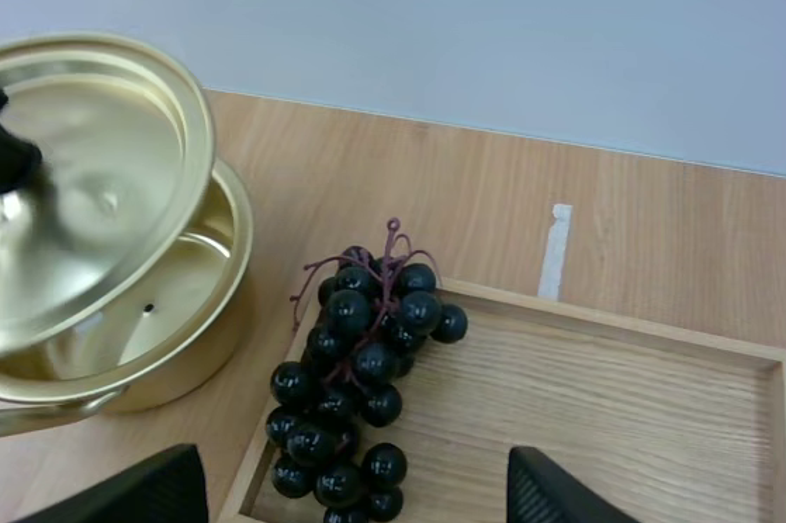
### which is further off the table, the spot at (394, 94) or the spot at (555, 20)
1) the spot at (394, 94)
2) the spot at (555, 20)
2

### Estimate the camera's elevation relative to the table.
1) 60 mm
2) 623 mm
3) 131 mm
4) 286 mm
4

